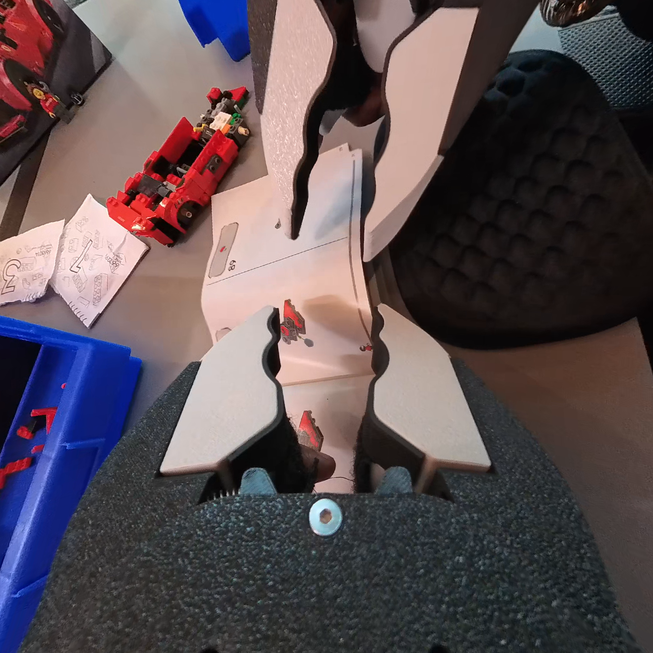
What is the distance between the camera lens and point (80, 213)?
29.8 cm

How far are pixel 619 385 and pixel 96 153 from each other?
51.7 cm

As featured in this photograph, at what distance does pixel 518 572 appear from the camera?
43 millimetres

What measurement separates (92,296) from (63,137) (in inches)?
10.89

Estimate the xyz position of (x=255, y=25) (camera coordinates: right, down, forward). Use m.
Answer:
(-0.028, -0.120, 0.109)

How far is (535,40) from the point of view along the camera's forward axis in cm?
18.8

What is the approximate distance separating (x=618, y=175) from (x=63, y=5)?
0.574 meters

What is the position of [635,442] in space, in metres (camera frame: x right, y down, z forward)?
(0.140, 0.053, 0.124)

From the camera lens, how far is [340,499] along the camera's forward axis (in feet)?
0.171

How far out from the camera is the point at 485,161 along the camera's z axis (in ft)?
0.518

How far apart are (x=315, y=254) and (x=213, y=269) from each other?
0.305 ft

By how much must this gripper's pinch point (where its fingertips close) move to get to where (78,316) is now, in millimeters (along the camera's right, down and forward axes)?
(-236, -1, 117)

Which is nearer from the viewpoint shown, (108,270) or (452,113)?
(452,113)

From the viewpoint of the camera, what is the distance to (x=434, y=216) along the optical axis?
0.160 m

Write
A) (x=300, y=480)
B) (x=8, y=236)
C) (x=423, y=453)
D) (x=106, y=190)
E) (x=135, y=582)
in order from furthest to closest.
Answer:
(x=8, y=236)
(x=106, y=190)
(x=300, y=480)
(x=423, y=453)
(x=135, y=582)

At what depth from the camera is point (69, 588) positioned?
4.5 centimetres

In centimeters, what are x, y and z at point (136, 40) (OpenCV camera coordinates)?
(-25.3, -38.1, 36.6)

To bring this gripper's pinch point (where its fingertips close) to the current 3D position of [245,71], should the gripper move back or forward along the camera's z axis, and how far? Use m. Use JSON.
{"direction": "forward", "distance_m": 0.134}

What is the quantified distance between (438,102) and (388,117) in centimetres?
1.8

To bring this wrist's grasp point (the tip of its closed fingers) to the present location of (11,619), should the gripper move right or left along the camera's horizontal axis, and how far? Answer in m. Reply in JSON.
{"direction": "left", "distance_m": 0.169}

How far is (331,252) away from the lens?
6.57 inches

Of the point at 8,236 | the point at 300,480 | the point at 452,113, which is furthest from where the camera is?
the point at 8,236

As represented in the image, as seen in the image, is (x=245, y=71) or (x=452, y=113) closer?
(x=452, y=113)

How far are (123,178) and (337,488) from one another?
1.209 ft

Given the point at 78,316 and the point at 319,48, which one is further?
the point at 78,316

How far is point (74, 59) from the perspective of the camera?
35.1 cm

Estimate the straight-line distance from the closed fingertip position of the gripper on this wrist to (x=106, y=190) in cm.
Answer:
32.2
